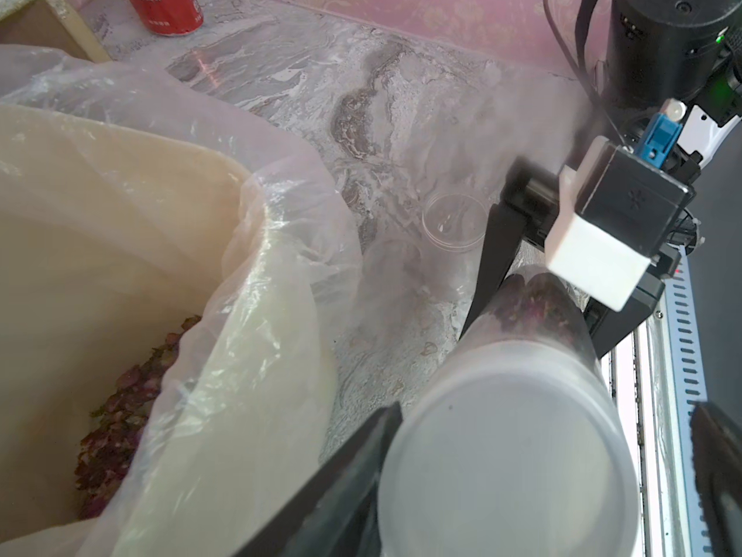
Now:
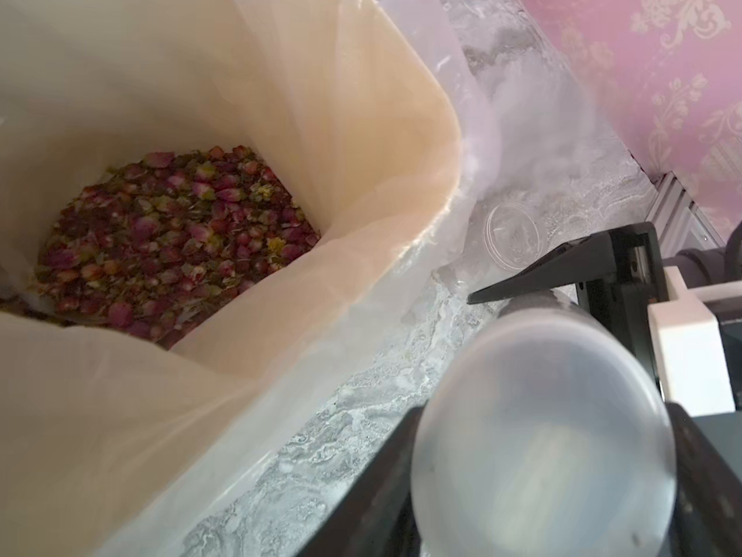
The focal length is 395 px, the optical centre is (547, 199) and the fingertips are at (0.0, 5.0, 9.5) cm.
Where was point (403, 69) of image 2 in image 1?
[174, 158]
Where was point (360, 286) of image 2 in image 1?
[198, 361]
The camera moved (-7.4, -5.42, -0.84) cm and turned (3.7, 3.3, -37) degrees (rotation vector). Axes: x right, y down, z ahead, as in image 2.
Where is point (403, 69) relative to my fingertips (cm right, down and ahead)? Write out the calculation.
Match in image 1: (174, 158)
Lens distortion: small
With the camera's turn undone = (174, 158) rotated by (-3.7, -3.3, 37) degrees = (237, -49)
Disparity in x = 237 − 403 = -166 px
Pixels from centre = 237 − 547 = -310 px
Depth = (focal length × move right − pixels from centre × move ahead) ÷ disparity = (395 × (-7.4) − (-310) × (-0.84)) ÷ (-166) = (-2923 − 260.4) ÷ (-166) = -3183.4 ÷ (-166) = 19.2 cm
Right of the camera ≈ -7.0 cm
Down from the camera ≈ -5.9 cm
From the fingertips = (right, down, depth) − fingertips = (-7.0, -5.9, 19.2) − (0.0, 5.0, 9.5) = (-7.0, -10.9, 9.7) cm
Between the fingers? no
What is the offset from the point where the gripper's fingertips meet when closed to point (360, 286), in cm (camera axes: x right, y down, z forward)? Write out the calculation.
Match in image 1: (198, 361)
Lens distortion: small
With the camera's turn undone = (198, 361) rotated by (-3.7, -3.3, 37) degrees = (114, 130)
Disparity in x = 114 − 360 = -246 px
Pixels from centre = 114 − 547 = -433 px
Depth = (focal length × move right − pixels from centre × move ahead) ÷ disparity = (395 × (-7.4) − (-433) × (-0.84)) ÷ (-246) = (-2923 − 363.72) ÷ (-246) = -3286.72 ÷ (-246) = 13.4 cm
Right of the camera ≈ -6.3 cm
Down from the camera ≈ 2.7 cm
From the fingertips = (right, down, depth) − fingertips = (-6.3, 2.7, 13.4) − (0.0, 5.0, 9.5) = (-6.3, -2.3, 3.9) cm
Between the fingers? no
